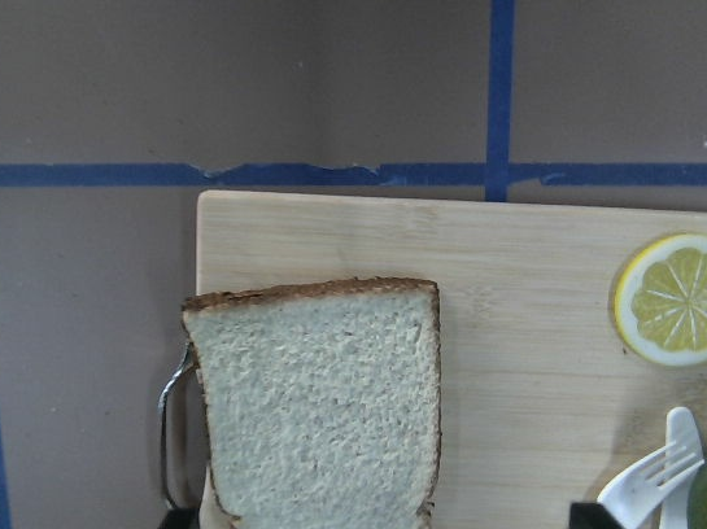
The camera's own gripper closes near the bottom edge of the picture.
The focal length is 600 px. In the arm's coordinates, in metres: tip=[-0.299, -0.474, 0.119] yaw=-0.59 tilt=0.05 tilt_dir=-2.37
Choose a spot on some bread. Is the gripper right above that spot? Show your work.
Bread: pixel (321, 372)
Where the gripper would land: (368, 415)
Gap right in the image: about -0.018 m
Gap up in the image: about 0.018 m
Image right, in the arm's axes = (cos(yaw), sin(yaw)) = (cos(-0.59), sin(-0.59)) = (0.831, -0.556)
Image up, in the arm's axes = (-sin(yaw), cos(yaw)) = (0.556, 0.831)
Move = gap right * image right + gap up * image up = -0.018 * (0.831, -0.556) + 0.018 * (0.556, 0.831) = (-0.005, 0.025) m
Target = tip + move = (-0.299, -0.474) + (-0.005, 0.025) = (-0.304, -0.449) m
Length of the move = sqrt((-0.005)^2 + 0.025^2) = 0.025 m
Lined up (within 0.02 m)? 0.025 >= 0.02, so no
